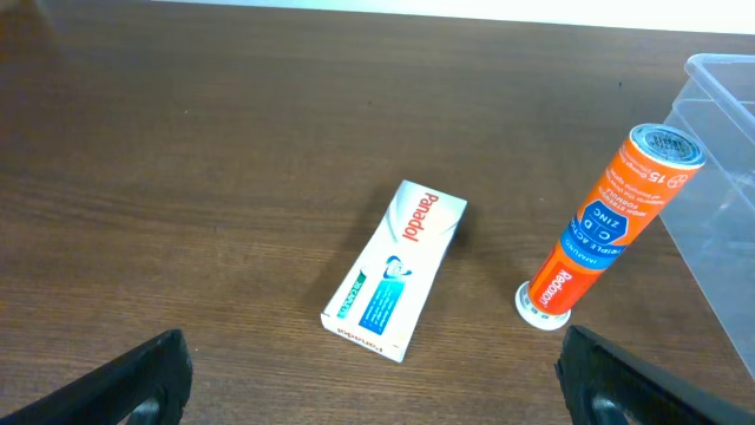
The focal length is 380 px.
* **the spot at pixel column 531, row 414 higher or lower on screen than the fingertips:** lower
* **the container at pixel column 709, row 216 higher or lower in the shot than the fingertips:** higher
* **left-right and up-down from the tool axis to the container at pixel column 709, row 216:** 22.8 centimetres right, 4.4 centimetres down
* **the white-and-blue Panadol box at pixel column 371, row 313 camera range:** 21.4 centimetres
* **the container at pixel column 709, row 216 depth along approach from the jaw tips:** 16.2 centimetres
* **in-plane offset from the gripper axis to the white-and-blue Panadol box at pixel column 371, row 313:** 0.4 centimetres left, 7.3 centimetres down
